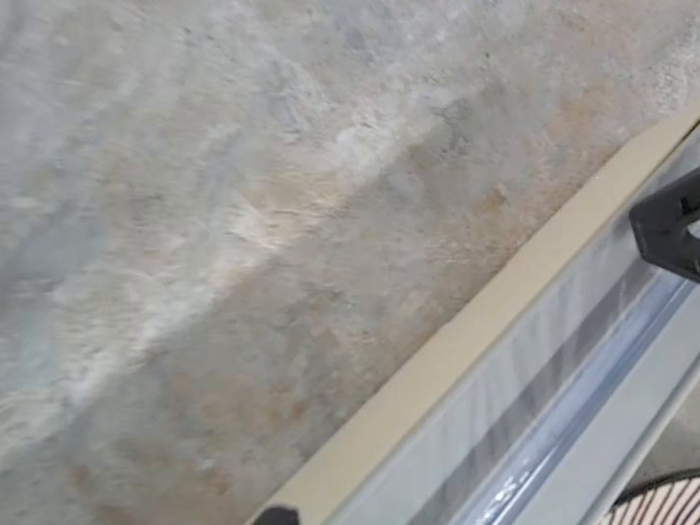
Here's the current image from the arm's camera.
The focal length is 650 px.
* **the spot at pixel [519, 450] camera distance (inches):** 6.2
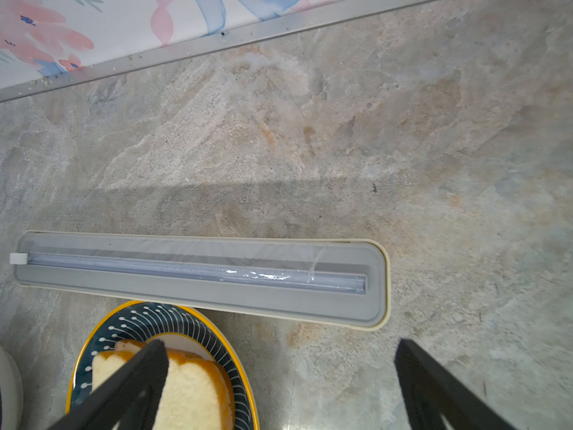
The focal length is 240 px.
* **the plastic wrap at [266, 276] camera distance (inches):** 6.9
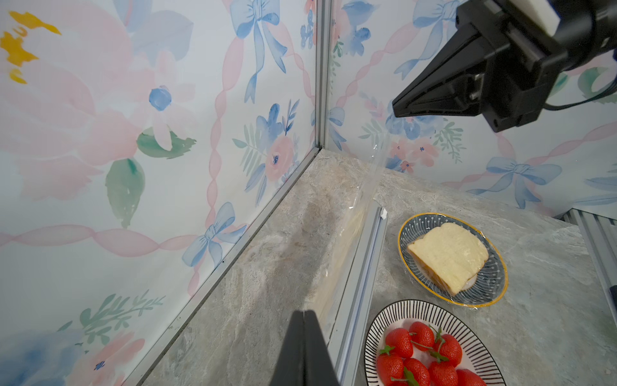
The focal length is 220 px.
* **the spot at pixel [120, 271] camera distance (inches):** 12.3
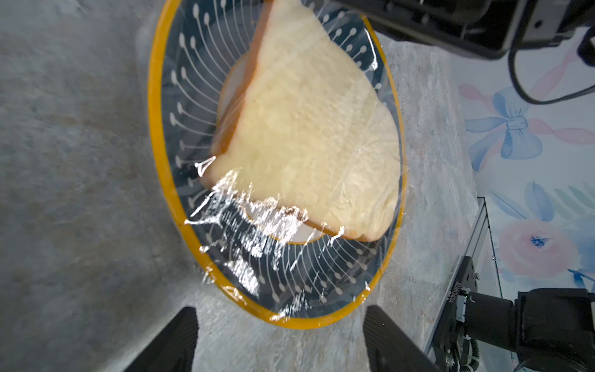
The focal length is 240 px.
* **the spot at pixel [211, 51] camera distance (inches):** 4.1
